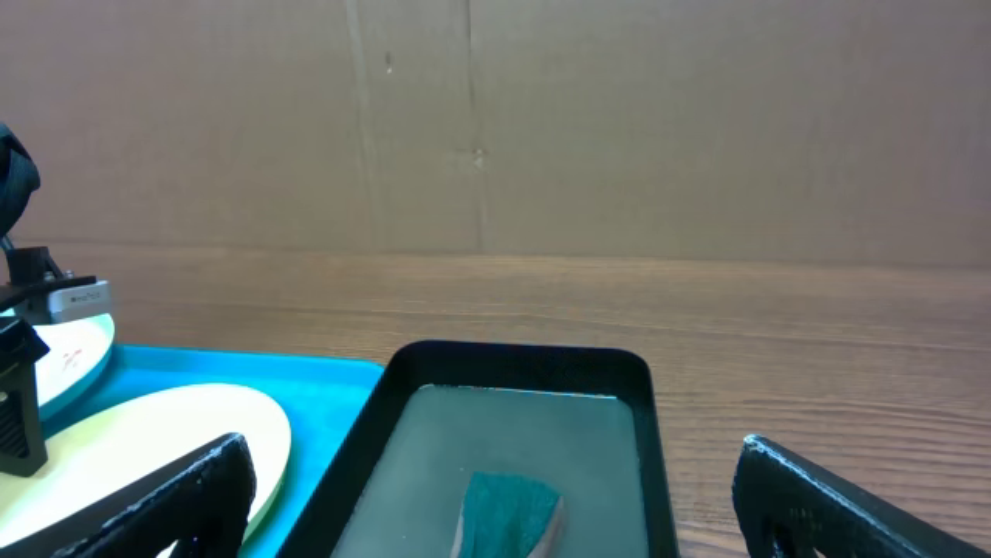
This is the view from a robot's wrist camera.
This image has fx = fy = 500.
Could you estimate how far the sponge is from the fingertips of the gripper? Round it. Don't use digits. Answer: Nineteen centimetres
